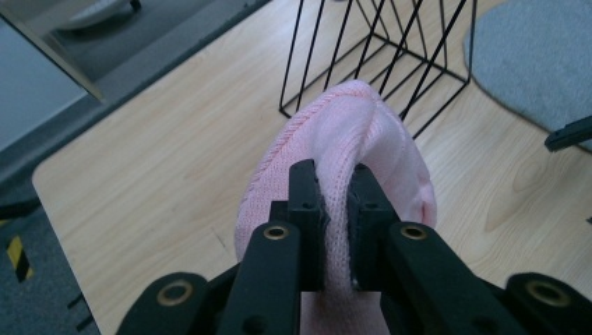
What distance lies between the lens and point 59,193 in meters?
0.400

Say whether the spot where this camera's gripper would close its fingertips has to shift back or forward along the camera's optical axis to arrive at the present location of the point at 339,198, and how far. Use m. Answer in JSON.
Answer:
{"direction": "back", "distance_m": 0.023}

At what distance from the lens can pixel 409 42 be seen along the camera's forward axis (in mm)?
432

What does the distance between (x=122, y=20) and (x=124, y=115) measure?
1.512 meters

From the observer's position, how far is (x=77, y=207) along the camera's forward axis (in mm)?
386

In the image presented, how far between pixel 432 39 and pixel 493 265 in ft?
1.021

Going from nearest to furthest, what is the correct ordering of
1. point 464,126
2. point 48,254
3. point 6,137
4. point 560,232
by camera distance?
point 560,232, point 464,126, point 48,254, point 6,137

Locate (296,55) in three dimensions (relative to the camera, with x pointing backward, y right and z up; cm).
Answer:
(-45.6, 0.0, 16.9)

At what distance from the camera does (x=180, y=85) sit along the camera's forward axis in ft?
1.512

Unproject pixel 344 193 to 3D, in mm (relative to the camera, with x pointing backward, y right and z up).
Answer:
(-92, 14, -8)

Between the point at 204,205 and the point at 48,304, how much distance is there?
39.84 inches

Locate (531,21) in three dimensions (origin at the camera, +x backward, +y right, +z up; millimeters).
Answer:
(-409, 319, 199)

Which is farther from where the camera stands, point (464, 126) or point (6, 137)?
point (6, 137)

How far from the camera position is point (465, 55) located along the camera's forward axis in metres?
0.402

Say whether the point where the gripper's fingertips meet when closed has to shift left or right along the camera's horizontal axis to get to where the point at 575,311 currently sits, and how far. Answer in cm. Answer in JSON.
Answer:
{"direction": "right", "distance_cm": 3.7}

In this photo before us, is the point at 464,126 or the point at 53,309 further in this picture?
the point at 53,309

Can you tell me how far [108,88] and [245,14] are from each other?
0.725m

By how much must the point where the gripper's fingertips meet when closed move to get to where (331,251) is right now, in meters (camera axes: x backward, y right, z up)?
(0.026, 0.001, -0.017)

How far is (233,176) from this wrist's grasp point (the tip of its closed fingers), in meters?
0.272

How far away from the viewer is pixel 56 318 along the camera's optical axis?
95.1 cm

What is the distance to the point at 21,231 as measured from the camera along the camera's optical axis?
43.89 inches

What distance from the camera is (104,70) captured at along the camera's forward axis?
143.3 centimetres

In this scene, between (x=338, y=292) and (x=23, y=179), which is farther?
(x=23, y=179)

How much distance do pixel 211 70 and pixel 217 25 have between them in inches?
45.75

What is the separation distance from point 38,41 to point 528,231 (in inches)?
58.49

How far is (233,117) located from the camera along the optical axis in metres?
0.414

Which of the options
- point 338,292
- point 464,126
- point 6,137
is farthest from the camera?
point 6,137
